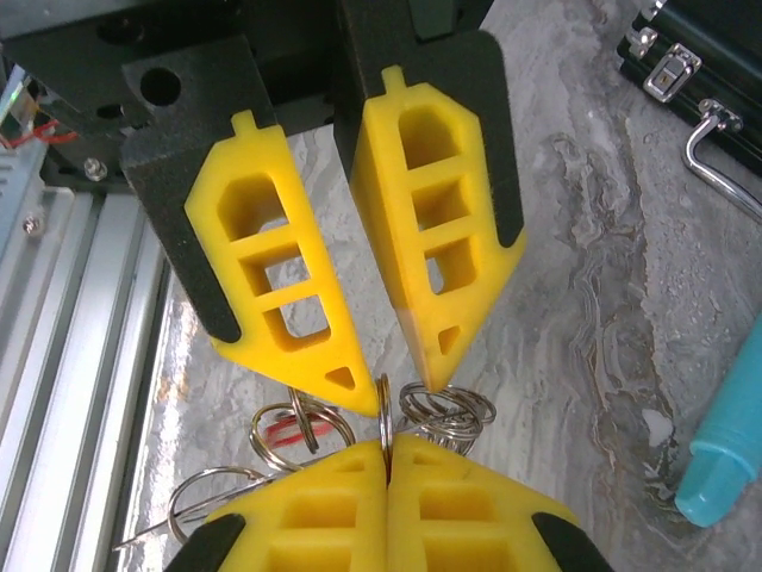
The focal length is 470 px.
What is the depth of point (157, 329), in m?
0.27
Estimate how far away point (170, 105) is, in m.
0.08
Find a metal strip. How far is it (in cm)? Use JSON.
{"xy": [43, 539], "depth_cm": 22.2}
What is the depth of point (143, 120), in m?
0.10
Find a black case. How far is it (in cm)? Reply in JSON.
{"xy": [692, 53], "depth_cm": 34.6}
